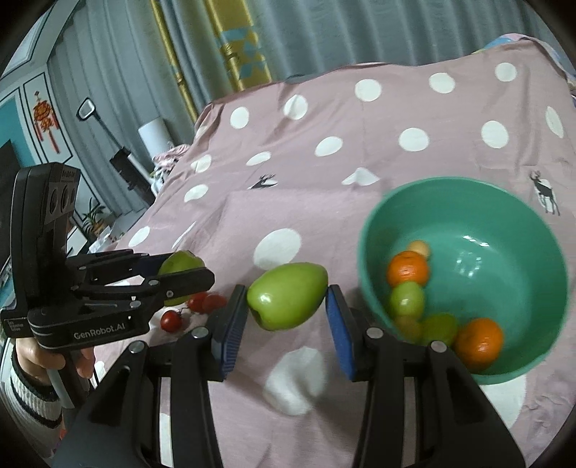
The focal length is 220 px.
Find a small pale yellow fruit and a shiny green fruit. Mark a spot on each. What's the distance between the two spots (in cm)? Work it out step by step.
Small pale yellow fruit: pixel (417, 246), depth ~ 20.9 cm
Shiny green fruit: pixel (288, 293), depth ~ 10.1 cm
Difference in the image plane ~ 13.8 cm
Depth difference = 20.9 - 10.1 = 10.8 cm
Total distance = sqrt(difference in the image plane**2 + depth difference**2) = sqrt(13.8**2 + 10.8**2) = 17.5 cm
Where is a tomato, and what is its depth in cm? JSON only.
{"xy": [171, 322], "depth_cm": 22.7}
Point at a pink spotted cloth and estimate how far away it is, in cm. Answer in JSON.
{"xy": [319, 148], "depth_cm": 49.6}
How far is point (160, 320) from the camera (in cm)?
23.6
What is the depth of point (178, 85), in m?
0.920
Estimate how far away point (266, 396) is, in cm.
14.0
